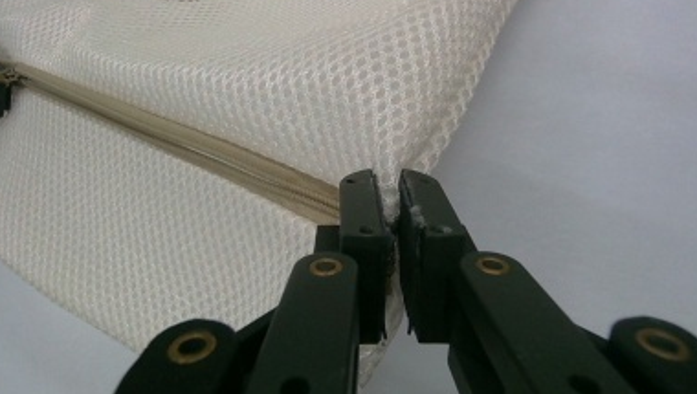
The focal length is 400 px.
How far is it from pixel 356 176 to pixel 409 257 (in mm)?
28

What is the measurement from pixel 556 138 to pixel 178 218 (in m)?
0.159

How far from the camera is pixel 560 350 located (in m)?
0.052

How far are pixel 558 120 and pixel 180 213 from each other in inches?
6.40

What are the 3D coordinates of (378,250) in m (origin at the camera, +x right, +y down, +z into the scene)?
(0.006, 0.010, 0.077)

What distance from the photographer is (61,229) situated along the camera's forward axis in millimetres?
183

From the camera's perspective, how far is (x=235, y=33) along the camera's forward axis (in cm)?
17.8

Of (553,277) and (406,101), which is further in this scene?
(553,277)

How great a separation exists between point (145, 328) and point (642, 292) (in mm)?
184

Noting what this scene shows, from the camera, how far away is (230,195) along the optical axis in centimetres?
14.7

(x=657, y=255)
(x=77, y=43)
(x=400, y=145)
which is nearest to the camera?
(x=400, y=145)

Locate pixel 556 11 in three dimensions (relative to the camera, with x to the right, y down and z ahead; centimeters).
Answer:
(10.0, -8.9, 18.6)

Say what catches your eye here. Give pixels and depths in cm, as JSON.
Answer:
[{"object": "zipper", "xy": [175, 142], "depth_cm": 16.4}]

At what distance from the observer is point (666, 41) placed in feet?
0.551

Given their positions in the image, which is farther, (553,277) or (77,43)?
(77,43)

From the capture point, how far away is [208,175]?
156 mm

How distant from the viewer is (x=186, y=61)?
0.157 metres

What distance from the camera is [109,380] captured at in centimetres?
18.1
